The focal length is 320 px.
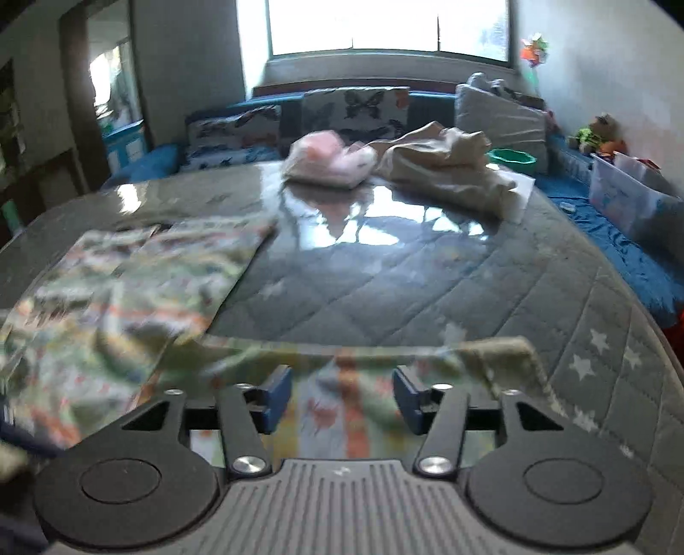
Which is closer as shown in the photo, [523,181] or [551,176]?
[523,181]

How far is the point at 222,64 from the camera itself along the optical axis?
5.036 ft

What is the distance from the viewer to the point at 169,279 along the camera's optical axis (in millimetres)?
277

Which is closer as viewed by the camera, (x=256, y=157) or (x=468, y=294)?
(x=468, y=294)

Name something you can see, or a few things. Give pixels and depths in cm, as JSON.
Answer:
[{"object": "quilted bench", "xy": [427, 278], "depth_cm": 26.0}]

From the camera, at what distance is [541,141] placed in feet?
4.69

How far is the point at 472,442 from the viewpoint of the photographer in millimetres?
144

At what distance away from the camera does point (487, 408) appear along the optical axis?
0.08 m

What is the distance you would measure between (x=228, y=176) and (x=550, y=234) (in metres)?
0.52

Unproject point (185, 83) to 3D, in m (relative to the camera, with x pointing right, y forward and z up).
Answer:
(-1.040, 1.582, 1.417)

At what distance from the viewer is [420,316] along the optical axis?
22.7cm

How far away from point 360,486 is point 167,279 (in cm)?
29.1

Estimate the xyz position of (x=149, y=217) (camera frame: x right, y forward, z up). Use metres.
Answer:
(-0.294, 0.414, 0.120)

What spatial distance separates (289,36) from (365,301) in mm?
2796

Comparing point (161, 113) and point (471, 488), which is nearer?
point (471, 488)

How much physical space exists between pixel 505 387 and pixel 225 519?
174 millimetres

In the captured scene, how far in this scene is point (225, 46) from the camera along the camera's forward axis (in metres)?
1.46

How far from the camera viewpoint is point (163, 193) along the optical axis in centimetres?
49.7
